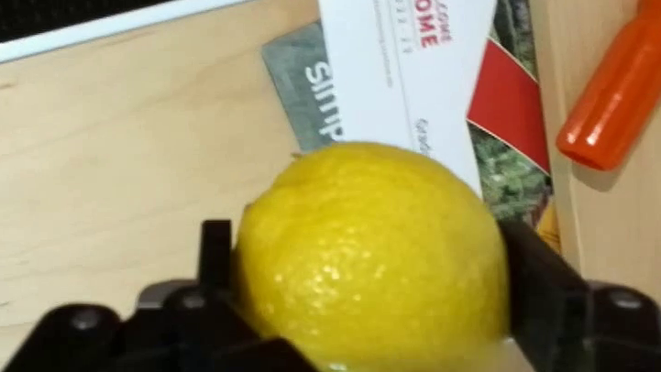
What's the camera depth reading for the spot at column 640, row 274 in cm? Answer: 37.0
Range to the spot at column 297, row 47 in cm? Answer: 34.0
Locate a lemon with one point. Answer not visible if you can't see it. Answer: column 373, row 268
